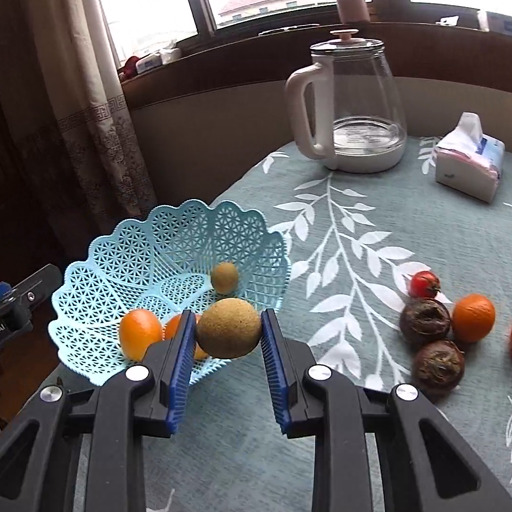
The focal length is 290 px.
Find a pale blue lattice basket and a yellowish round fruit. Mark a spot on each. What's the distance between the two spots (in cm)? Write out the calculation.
Pale blue lattice basket: at (155, 263), depth ≈ 31.4 cm
Yellowish round fruit: at (229, 329), depth ≈ 10.9 cm
Difference across the image ≈ 8.1 cm
Depth difference = 31.4 - 10.9 = 20.5 cm
Straight-line distance = √(difference across the image² + depth difference²) = √(8.1² + 20.5²) = 22.0 cm
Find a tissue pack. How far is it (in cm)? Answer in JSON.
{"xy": [467, 157], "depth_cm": 26.1}
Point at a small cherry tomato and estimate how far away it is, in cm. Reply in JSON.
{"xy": [423, 285], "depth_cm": 19.6}
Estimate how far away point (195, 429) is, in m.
0.18
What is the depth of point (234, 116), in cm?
70.8
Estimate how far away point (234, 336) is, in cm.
10.9
